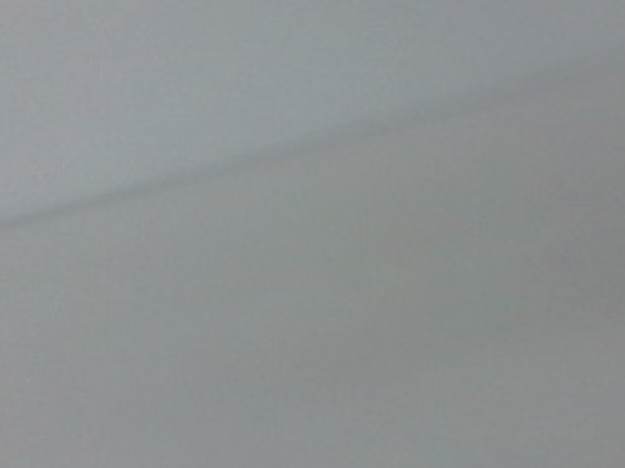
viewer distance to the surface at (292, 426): 55.4 cm.
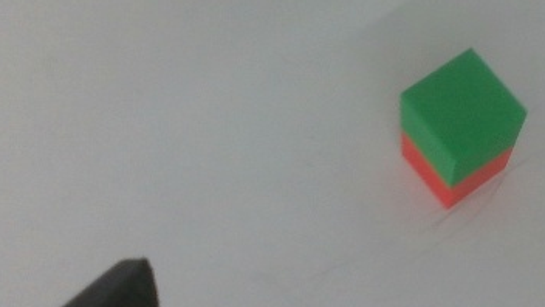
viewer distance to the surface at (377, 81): 49.7 cm.
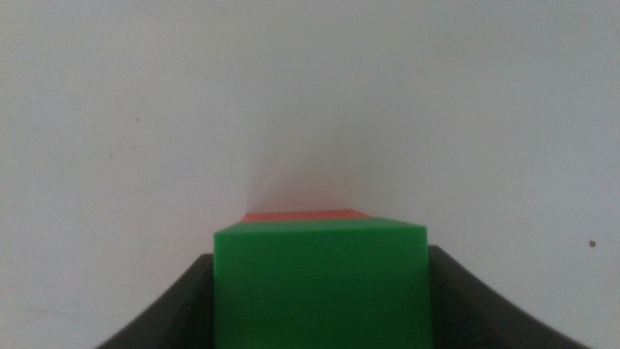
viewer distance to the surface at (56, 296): 18.8 cm.
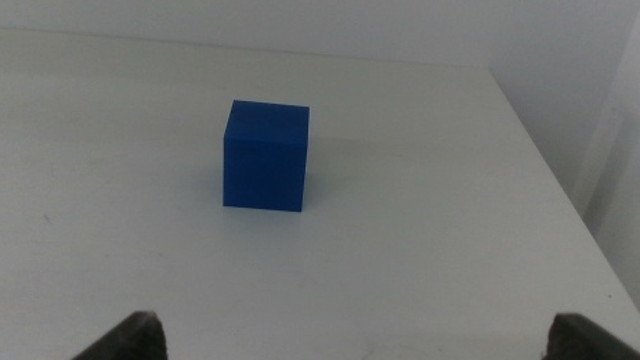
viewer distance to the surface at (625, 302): 37.3 cm.
